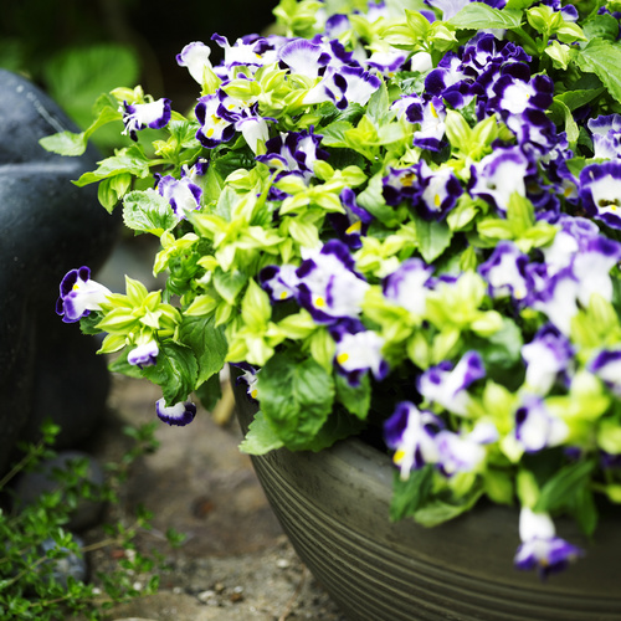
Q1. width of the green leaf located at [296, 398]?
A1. approximately 3.1 cm

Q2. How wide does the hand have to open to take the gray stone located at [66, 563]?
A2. approximately 2.5 cm

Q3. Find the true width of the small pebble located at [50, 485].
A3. approximately 4.7 cm

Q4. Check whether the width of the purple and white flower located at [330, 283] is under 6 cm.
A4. yes

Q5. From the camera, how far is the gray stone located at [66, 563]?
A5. approximately 63.8 cm

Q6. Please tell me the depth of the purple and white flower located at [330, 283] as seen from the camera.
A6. approximately 44.9 cm

